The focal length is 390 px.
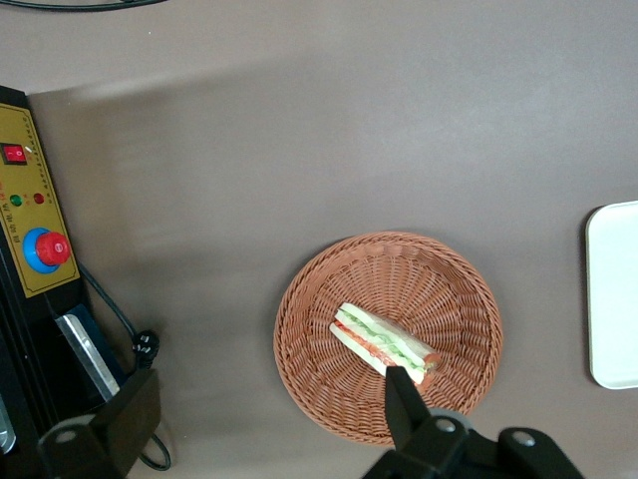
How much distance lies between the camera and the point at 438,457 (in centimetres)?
9.1

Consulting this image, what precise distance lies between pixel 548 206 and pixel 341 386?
38.0 cm

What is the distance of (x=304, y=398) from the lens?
524 mm

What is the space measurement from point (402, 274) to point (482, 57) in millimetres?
297

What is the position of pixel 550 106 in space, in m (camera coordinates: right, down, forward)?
(0.295, -0.178, 0.494)

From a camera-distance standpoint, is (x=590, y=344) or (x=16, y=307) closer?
(x=16, y=307)

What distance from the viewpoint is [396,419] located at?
13.1cm

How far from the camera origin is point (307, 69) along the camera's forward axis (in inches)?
19.62

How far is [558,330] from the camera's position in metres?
0.547

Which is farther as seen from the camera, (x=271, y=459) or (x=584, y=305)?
(x=271, y=459)

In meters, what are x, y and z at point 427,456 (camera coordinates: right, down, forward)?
(0.025, 0.050, 0.091)

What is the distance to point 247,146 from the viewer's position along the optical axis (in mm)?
518

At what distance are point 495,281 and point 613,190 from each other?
192 millimetres

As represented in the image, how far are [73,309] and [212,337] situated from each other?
185mm

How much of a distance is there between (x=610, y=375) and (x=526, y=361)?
0.118m

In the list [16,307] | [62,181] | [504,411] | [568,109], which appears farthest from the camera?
[504,411]

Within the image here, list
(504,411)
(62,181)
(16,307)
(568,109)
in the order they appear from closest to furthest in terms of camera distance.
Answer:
(16,307), (568,109), (62,181), (504,411)

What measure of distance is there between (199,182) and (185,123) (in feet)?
0.261

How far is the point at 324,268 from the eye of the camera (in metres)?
0.503

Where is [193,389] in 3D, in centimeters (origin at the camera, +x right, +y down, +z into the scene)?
(-19.4, 22.0, 58.5)

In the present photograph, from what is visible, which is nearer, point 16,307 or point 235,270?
point 16,307

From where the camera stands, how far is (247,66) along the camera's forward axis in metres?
0.501

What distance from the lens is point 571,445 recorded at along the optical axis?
57.7 centimetres
